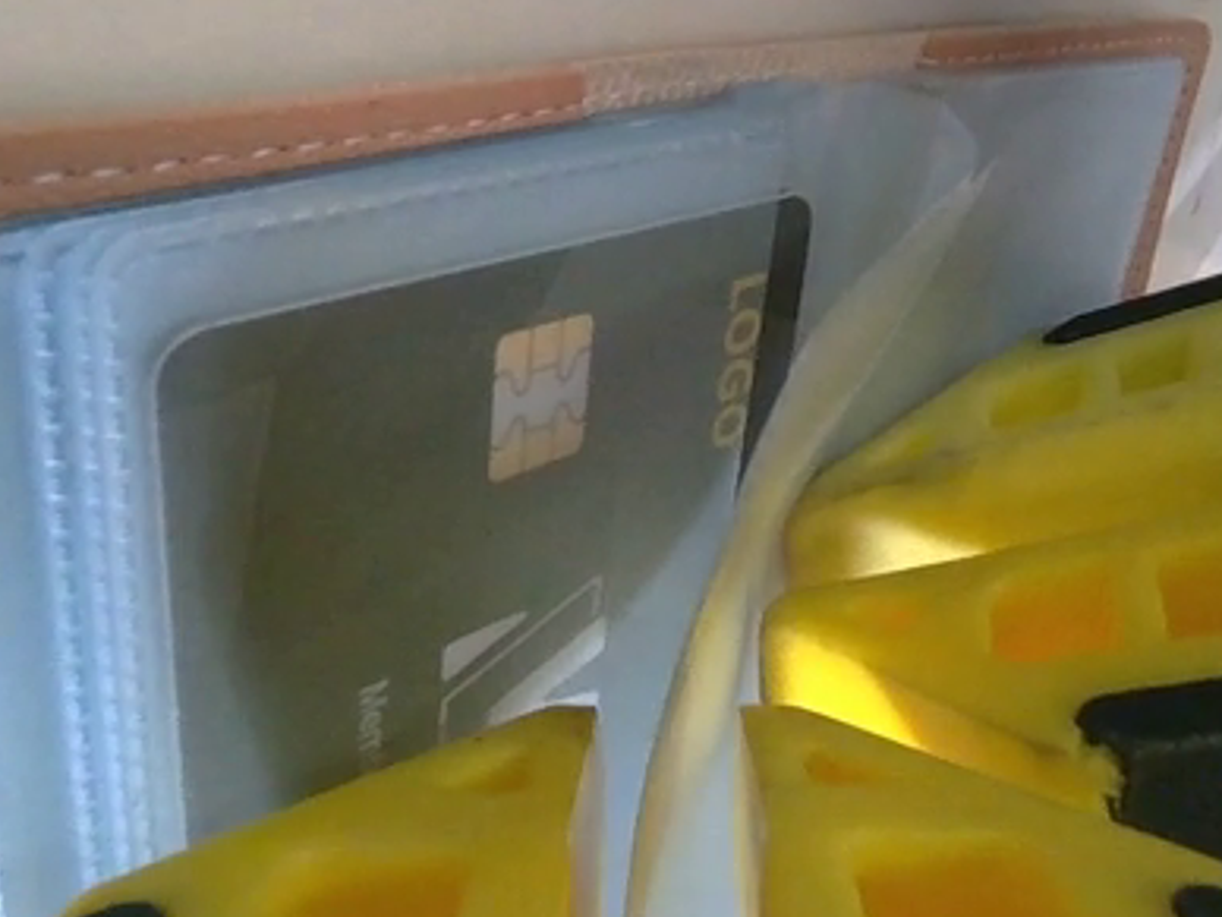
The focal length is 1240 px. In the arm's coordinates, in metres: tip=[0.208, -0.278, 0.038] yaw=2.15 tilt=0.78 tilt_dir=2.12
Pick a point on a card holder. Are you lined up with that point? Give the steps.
Card holder: pixel (278, 449)
Going straight down, the gripper lands at: (541, 671)
Error right in the image ≈ -0.019 m
Error up in the image ≈ 0.031 m
Image right, in the arm's axes = (cos(yaw), sin(yaw)) = (cos(2.15), sin(2.15)) = (-0.547, 0.837)
Image up, in the arm's axes = (-sin(yaw), cos(yaw)) = (-0.837, -0.547)
Move = error right · image right + error up · image up = -0.019 · (-0.547, 0.837) + 0.031 · (-0.837, -0.547) = (-0.016, -0.033) m
Target = tip + move = (0.208, -0.278) + (-0.016, -0.033) = (0.192, -0.311) m
Length of the move = √((-0.016)² + (-0.033)²) = 0.037 m
Lined up (within 0.02 m)? 0.037 ≥ 0.02, so no
